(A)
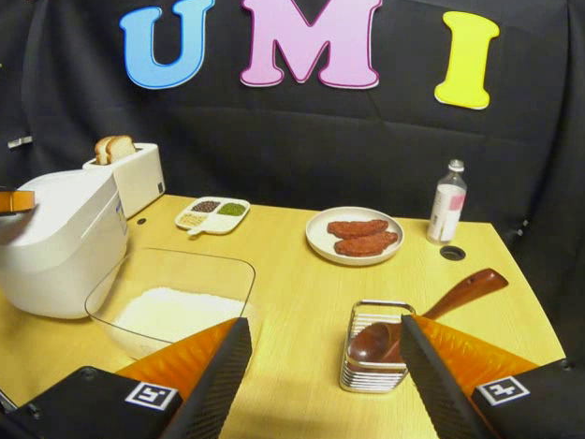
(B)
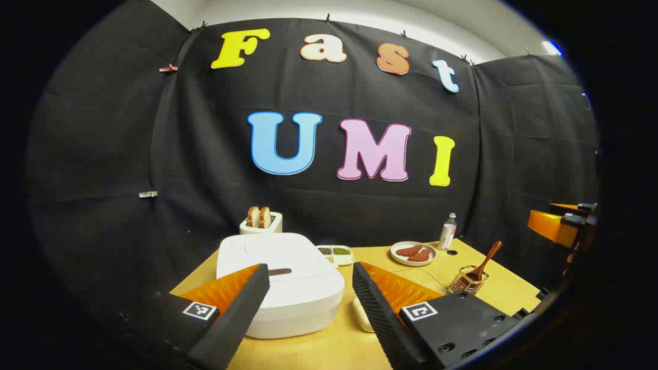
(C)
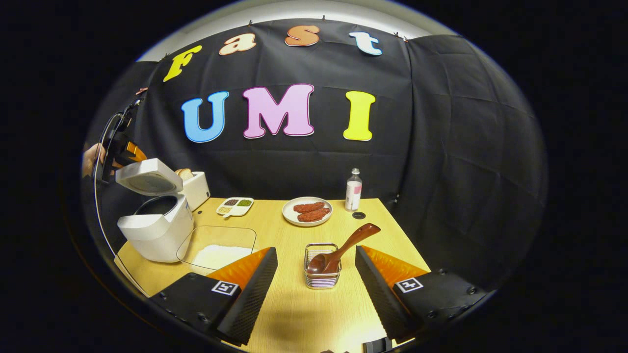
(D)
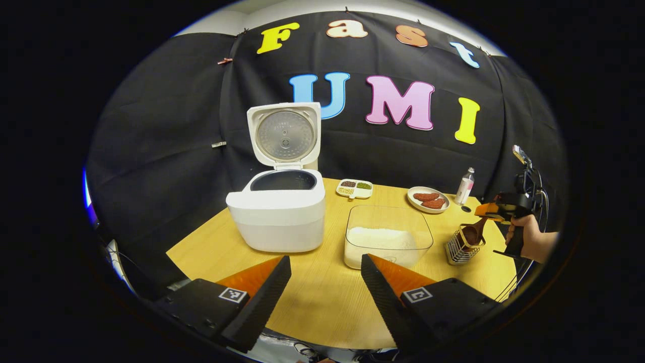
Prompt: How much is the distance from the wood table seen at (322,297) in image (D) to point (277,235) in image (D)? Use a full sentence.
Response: Taking depth into account, the wood table seen at (322,297) in image (D) and point (277,235) in image (D) are 7.5 in apart.

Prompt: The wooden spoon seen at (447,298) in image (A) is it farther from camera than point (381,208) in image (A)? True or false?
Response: false

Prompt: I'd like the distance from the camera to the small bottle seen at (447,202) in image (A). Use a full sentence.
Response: The small bottle seen at (447,202) in image (A) has a depth from the camera of 21.2 in.

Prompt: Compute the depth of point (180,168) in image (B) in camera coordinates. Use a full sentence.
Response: Point (180,168) in image (B) is at a depth of 28.1 in.

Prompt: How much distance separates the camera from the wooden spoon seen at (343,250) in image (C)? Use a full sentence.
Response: From the lens, the wooden spoon seen at (343,250) in image (C) is about 10.7 in away.

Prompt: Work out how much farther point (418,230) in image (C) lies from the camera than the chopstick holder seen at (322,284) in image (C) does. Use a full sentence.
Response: The front-to-back separation from the chopstick holder seen at (322,284) in image (C) back to point (418,230) in image (C) is 19.2 in.

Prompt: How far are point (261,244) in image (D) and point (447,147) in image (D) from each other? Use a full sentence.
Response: The straight-line distance between point (261,244) in image (D) and point (447,147) in image (D) is 36.3 in.

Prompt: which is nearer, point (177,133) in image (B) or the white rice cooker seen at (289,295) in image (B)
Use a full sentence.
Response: Depth-wise, of point (177,133) in image (B) and the white rice cooker seen at (289,295) in image (B), the nearer is the white rice cooker seen at (289,295) in image (B).

